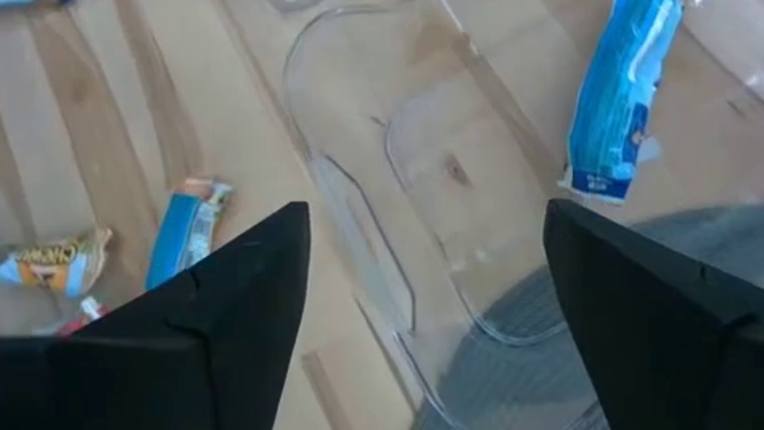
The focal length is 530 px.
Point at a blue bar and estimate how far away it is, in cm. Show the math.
Pixel: (626, 70)
Edge pixels: (593, 55), (660, 78)
Apparent span = sqrt((660 - 593)**2 + (78 - 55)**2) = 71 px
Actual span ~ 3.4 cm
Distance from the camera = focal length * actual span / apparent span = 530 * 3.4 / 71 = 25.4 cm
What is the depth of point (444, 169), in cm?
29.3
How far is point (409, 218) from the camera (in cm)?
29.2
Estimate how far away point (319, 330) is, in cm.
29.0
